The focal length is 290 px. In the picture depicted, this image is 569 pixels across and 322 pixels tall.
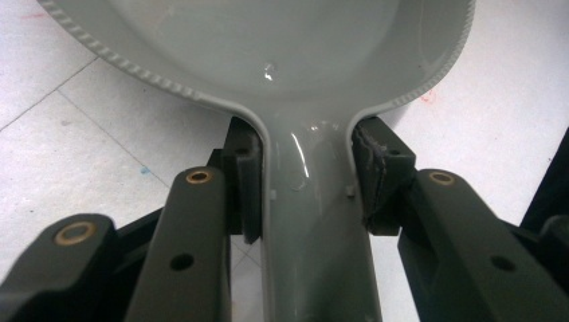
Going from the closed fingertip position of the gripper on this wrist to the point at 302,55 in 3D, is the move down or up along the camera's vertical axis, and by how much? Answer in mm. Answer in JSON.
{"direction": "up", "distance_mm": 40}

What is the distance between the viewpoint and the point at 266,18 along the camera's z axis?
0.12m

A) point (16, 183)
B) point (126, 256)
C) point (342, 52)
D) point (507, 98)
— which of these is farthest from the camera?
point (507, 98)

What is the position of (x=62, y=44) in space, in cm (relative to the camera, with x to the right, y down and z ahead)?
(-8.3, -4.3, 10.8)

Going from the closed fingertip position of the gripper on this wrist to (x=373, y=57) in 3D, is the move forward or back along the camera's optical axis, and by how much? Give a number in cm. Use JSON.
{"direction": "forward", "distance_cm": 2.2}

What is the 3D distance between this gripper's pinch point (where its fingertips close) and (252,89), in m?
0.03

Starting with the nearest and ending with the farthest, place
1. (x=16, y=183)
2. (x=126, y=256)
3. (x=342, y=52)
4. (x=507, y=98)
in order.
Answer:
(x=126, y=256) → (x=16, y=183) → (x=342, y=52) → (x=507, y=98)

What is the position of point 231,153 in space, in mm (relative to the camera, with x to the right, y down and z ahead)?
(-14, -2, 78)

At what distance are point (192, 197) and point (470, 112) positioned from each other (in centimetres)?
15.5

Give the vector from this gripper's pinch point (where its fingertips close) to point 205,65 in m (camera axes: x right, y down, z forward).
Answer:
(-0.034, -0.031, 0.001)

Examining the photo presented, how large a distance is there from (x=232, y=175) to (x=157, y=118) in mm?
53

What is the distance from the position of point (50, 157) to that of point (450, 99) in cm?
18.2

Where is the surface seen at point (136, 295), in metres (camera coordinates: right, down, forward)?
(-0.024, 0.022, 0.047)

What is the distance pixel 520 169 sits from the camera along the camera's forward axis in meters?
0.16

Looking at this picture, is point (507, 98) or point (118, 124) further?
point (507, 98)

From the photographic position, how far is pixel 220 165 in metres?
0.09

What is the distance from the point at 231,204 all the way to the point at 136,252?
0.085ft

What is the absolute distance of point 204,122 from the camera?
11.8 centimetres

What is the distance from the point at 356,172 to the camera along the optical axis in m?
0.09

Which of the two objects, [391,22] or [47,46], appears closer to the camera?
[47,46]

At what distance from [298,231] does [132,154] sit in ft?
0.23

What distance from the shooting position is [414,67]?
0.365 feet

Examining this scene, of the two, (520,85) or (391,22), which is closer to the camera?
(391,22)

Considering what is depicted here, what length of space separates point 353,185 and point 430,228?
2.7 cm

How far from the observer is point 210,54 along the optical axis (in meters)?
0.11

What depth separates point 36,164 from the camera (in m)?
0.10

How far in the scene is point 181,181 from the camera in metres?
0.07
